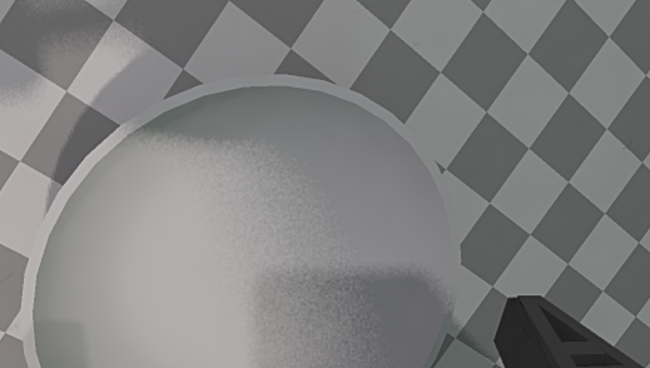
Input: how far is it the spot at pixel (49, 222) to the bowl near (241, 284)
(A) 0.072 m
(B) 0.048 m
Output: A
Input: the depth at the bowl near (241, 284)?
(A) 0.223 m
(B) 0.109 m
(C) 0.054 m
Output: A
Input: Can you tell how far the spot at pixel (445, 258) is from the camera?
(A) 0.223 m
(B) 0.058 m
(C) 0.114 m
(D) 0.030 m
Output: A
Input: At what distance from the camera does the spot at pixel (426, 117) appear?
(A) 0.238 m
(B) 0.164 m
Output: A
